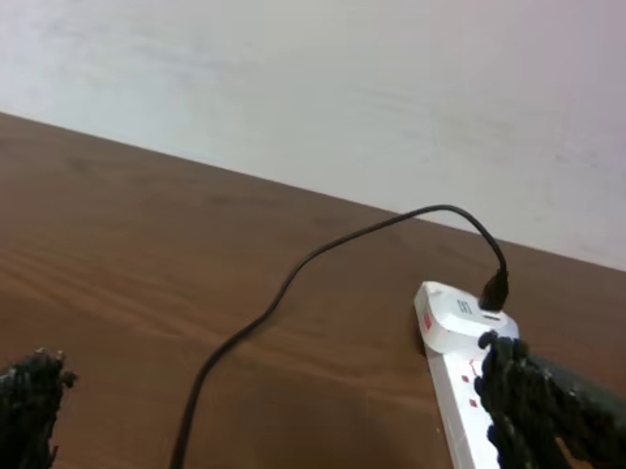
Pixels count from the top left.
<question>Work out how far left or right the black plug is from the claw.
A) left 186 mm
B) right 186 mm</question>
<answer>B</answer>
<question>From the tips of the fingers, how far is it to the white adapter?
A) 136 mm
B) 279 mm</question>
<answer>B</answer>
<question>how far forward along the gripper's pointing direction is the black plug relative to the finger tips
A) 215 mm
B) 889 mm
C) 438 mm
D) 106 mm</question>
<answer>A</answer>
